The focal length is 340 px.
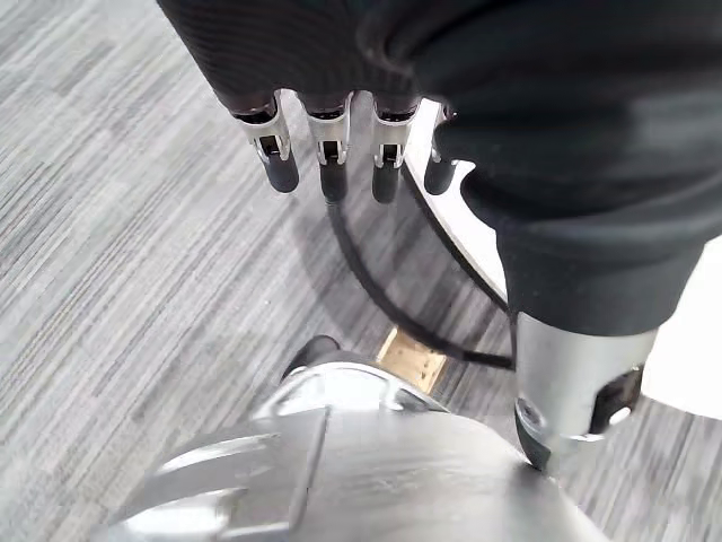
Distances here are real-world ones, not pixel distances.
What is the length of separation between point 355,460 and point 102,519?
568 millimetres

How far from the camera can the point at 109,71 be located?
56.4 cm

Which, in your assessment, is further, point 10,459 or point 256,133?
point 10,459

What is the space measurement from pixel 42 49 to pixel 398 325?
749 mm

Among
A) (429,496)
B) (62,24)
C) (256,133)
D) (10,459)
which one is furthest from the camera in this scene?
(62,24)

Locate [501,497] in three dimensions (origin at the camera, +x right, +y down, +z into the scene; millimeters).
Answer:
(42, 69, 109)

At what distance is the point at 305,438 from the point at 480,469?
0.093 m

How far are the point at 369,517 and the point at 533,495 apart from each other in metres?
0.054

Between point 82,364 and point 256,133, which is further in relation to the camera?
point 82,364

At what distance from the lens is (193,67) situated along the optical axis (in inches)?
23.14

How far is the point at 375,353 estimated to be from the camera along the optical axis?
1.879 ft

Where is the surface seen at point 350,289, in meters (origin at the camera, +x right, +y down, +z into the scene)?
(-0.034, 0.014, 0.580)

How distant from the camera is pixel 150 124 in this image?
56.3 cm

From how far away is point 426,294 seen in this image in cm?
59.6

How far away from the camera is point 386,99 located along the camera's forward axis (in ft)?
0.399

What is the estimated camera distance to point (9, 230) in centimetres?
50.8

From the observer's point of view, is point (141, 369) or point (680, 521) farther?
point (680, 521)

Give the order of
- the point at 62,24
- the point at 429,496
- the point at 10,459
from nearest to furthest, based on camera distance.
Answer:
1. the point at 429,496
2. the point at 10,459
3. the point at 62,24

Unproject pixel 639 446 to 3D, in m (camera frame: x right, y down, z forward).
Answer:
(0.496, 0.304, 0.627)

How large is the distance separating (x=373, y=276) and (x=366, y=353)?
132mm

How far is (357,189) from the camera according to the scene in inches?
23.77

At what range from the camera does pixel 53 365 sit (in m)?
0.494

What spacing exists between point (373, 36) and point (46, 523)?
0.720 meters
